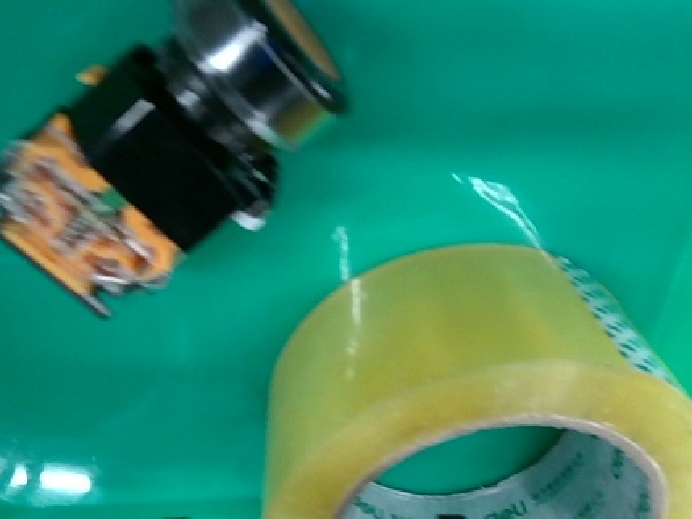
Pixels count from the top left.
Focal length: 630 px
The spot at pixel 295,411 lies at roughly 13.7cm from the camera.
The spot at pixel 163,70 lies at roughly 11.2cm from the camera.
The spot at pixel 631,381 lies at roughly 12.0cm from the camera.
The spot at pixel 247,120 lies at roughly 11.2cm from the camera.
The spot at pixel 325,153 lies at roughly 14.2cm from the camera.
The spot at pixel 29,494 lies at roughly 18.5cm from the camera.
